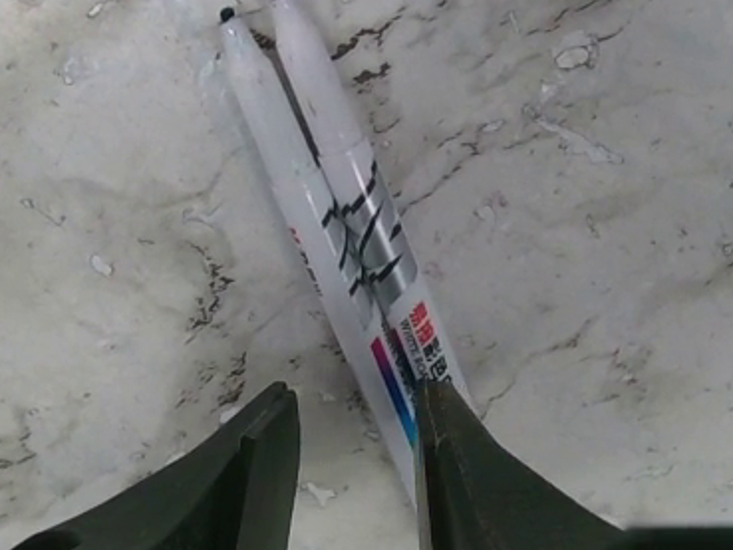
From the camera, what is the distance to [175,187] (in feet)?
0.486

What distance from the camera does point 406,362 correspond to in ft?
0.523

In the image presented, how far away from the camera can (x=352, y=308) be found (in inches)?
5.93

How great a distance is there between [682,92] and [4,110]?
0.415ft

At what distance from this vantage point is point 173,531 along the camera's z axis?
0.078 meters

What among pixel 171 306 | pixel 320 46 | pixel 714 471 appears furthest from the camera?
pixel 714 471

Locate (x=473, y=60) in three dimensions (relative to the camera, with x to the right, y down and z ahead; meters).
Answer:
(0.020, -0.040, 0.145)

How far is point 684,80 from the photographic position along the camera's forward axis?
5.92 inches

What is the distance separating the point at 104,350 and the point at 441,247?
71mm

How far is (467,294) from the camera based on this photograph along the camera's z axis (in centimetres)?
16.3

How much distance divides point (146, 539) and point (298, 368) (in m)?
0.090

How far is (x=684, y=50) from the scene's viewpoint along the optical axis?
0.148m

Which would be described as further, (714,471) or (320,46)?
(714,471)

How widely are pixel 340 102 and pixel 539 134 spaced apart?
40 mm

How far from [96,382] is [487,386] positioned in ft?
0.272

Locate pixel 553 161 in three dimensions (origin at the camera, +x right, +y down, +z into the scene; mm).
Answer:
(37, -22, 154)

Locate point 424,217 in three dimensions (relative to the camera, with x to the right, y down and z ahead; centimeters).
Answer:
(1.2, -1.1, 15.5)

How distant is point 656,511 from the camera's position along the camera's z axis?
190mm

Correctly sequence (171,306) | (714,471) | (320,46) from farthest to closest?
1. (714,471)
2. (171,306)
3. (320,46)

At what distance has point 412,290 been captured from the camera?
15.5cm

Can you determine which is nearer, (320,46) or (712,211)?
(320,46)

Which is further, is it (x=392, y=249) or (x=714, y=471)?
(x=714, y=471)
